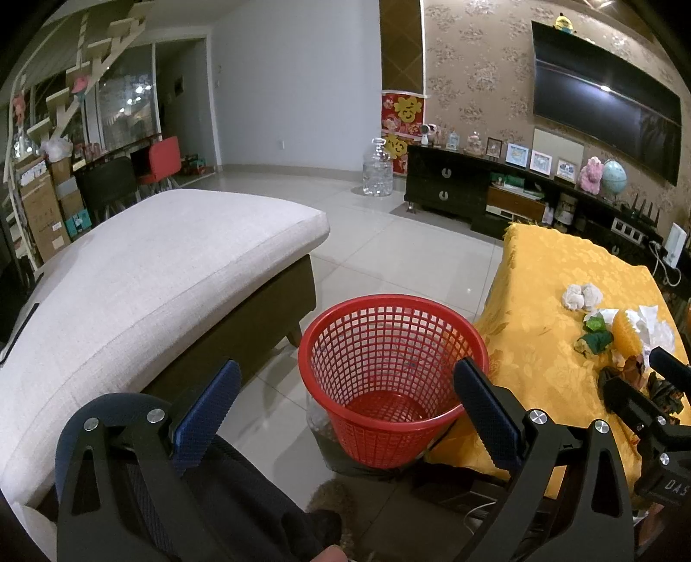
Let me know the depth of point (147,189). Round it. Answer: Roughly 1.8 m.
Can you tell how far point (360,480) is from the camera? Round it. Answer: Roughly 0.5 m.
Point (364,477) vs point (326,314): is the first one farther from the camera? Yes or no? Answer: Yes.
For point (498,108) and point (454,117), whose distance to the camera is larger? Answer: Point (454,117).
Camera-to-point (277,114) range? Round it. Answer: Roughly 2.3 m.
